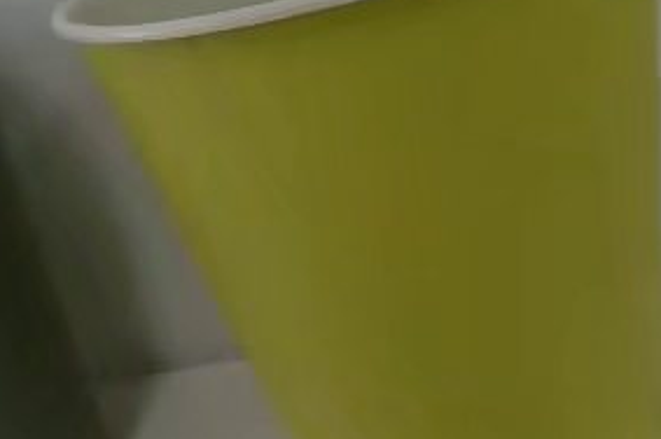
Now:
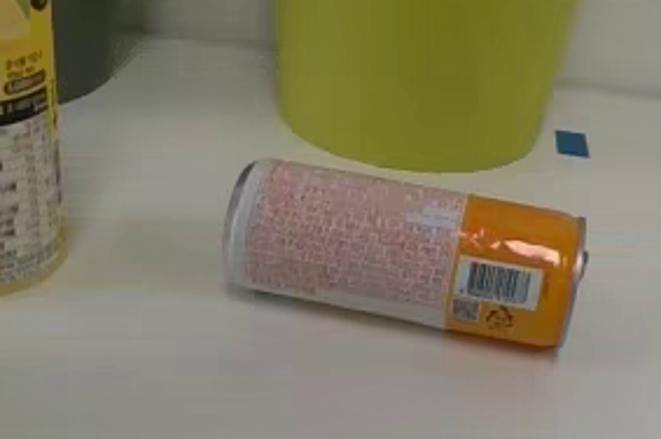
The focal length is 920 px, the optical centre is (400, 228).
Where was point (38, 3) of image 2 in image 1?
out of view
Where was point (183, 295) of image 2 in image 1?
out of view
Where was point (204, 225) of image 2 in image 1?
out of view
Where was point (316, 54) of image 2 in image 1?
out of view
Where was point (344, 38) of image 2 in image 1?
out of view
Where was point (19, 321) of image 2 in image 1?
out of view
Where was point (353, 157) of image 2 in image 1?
out of view
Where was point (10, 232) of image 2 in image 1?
out of view
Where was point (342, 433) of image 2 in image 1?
out of view
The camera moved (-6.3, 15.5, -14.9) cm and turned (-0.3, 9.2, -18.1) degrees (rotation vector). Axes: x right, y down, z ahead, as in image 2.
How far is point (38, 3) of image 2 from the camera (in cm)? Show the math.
Match in image 1: out of view, so can't triangulate
Depth by eye: about 32.0 cm
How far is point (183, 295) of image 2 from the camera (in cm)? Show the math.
Match in image 1: out of view, so can't triangulate
Depth by eye: about 36.7 cm
